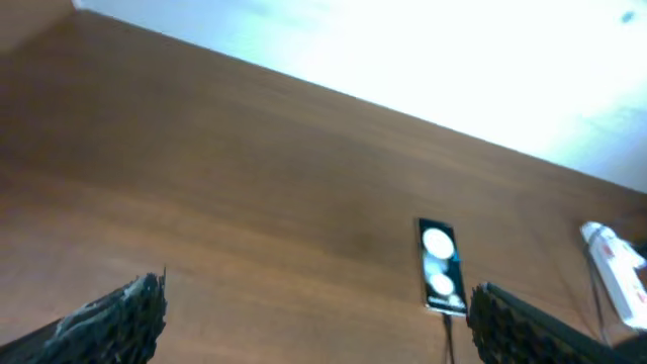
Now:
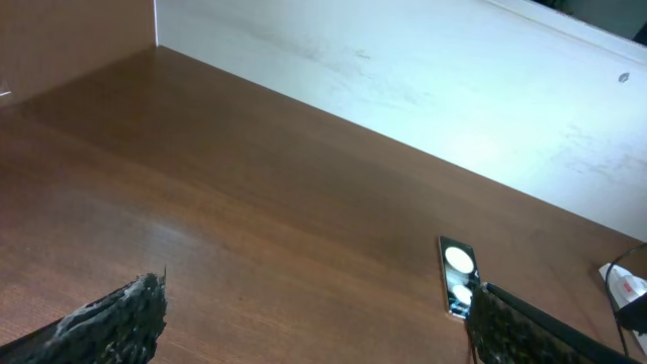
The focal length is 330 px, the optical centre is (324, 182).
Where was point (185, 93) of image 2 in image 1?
[120, 74]
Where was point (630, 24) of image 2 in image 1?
out of view
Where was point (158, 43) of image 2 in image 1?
[79, 6]
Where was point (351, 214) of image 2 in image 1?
[321, 206]
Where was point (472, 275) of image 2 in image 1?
[452, 260]
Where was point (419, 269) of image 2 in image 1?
[395, 261]
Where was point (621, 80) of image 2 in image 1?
[624, 19]
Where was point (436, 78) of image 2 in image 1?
[412, 30]
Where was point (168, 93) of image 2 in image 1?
[98, 77]
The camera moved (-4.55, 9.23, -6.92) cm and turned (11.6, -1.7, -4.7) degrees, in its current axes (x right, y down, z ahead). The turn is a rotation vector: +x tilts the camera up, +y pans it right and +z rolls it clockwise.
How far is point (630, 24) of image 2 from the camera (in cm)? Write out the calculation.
Match in image 1: out of view, so can't triangulate
Estimated depth ≈ 65.6 cm
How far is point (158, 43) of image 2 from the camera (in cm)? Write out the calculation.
Match in image 1: (79, 6)
Lens distortion: small
Corrected for the turn = (79, 6) rotated by (-11.6, 1.7, 4.7) degrees = (124, 70)
Disparity in x = 124 - 158 = -34 px
Pixels from centre = 124 - 324 = -200 px
Depth = (focal length · move right - pixels from centre · move ahead) / disparity = (330 · (-4.55) - (-200) · (-6.92)) / (-34) = (-1501.5 - 1384) / (-34) = -2885.5 / (-34) = 84.9 cm
